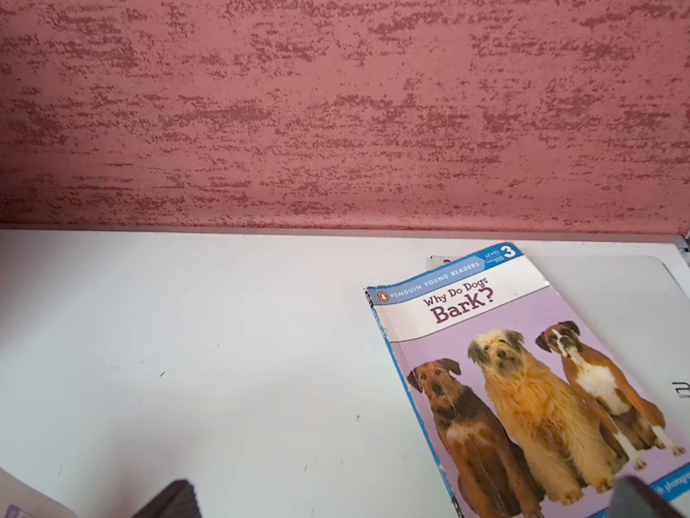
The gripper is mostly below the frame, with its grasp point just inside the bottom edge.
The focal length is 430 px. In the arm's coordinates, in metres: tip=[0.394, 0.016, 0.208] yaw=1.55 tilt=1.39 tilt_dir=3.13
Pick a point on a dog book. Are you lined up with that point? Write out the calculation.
Dog book: pixel (540, 422)
Where the gripper would land, going straight down: below the picture
Gap right in the picture: about 0.085 m
Gap up in the picture: about 0.127 m
Picture right, in the arm's axes = (cos(yaw), sin(yaw)) = (cos(1.55), sin(1.55)) = (0.021, 1.000)
Picture up, in the arm's axes = (-sin(yaw), cos(yaw)) = (-1.000, 0.021)
Move = gap right * picture right + gap up * picture up = 0.085 * (0.021, 1.000) + 0.127 * (-1.000, 0.021) = (-0.125, 0.088) m
Goal = tip + move = (0.394, 0.016) + (-0.125, 0.088) = (0.269, 0.104) m
Distance to move = sqrt((-0.125)^2 + 0.088^2) = 0.153 m
Lined up (within 0.02 m)? 0.153 >= 0.02, so no
